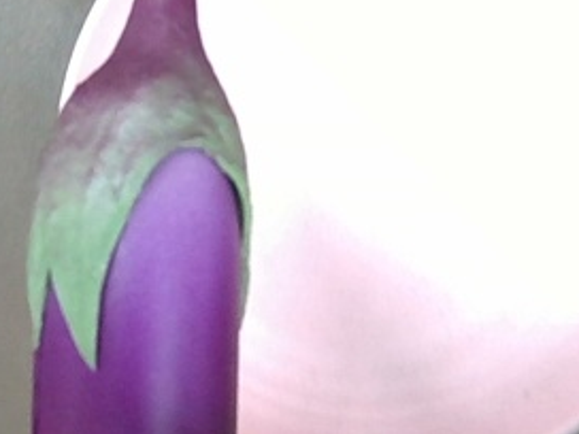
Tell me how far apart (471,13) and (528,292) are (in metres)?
0.089

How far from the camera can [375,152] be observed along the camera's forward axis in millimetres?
269

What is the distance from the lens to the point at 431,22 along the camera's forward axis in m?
0.270

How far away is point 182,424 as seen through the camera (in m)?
0.125

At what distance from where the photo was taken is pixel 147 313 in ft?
0.403

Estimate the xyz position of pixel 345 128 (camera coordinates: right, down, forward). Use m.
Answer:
(0.017, -0.028, 0.268)

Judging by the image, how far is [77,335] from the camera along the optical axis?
123mm

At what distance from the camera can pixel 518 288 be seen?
0.270 metres

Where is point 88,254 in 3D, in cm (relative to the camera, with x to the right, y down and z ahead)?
(-3.1, 0.6, 12.2)

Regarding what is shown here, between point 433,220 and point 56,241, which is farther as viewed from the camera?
point 433,220

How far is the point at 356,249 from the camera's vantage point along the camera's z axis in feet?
0.880

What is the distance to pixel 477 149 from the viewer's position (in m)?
0.271

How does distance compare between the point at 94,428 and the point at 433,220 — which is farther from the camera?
the point at 433,220

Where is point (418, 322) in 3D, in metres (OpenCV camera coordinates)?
(0.040, 0.034, 0.269)

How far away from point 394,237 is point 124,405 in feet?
0.522

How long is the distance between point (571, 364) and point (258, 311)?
0.098 metres

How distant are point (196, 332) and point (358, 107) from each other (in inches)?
6.12

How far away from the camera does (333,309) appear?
0.268 metres

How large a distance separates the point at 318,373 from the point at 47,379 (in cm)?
14.9

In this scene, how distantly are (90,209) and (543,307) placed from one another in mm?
185

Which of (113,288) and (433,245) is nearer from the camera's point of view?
(113,288)
